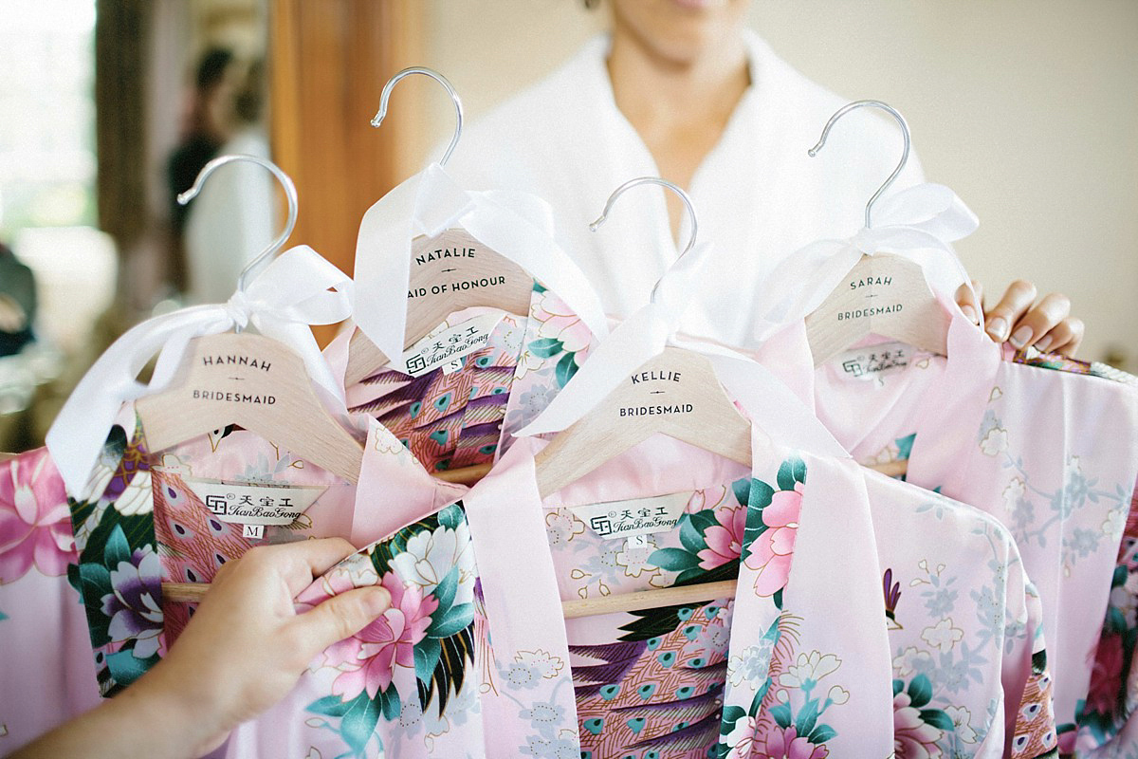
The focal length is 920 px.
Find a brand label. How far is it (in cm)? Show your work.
Pixel: (255, 501)
Endpoints: (194, 494), (314, 502)
Apparent size = sqrt((314 - 194)**2 + (502 - 494)**2) = 120 px
Physical size ~ 5.8 cm
Distance = focal length * physical size / apparent size = 920 * 5.8 / 120 = 44.5 cm
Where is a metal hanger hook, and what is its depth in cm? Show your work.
Pixel: (286, 194)
Endpoints: (221, 156), (277, 250)
Apparent size = sqrt((277 - 221)**2 + (250 - 156)**2) = 109 px
Physical size ~ 4.9 cm
Distance = focal length * physical size / apparent size = 920 * 4.9 / 109 = 41.4 cm
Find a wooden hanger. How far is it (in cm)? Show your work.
Pixel: (249, 381)
Endpoints: (201, 170), (274, 443)
Apparent size = sqrt((274 - 201)**2 + (443 - 170)**2) = 283 px
Physical size ~ 13.3 cm
Distance = focal length * physical size / apparent size = 920 * 13.3 / 283 = 43.2 cm
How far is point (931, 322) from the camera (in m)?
0.518
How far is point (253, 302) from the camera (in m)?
0.430
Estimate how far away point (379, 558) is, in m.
0.405
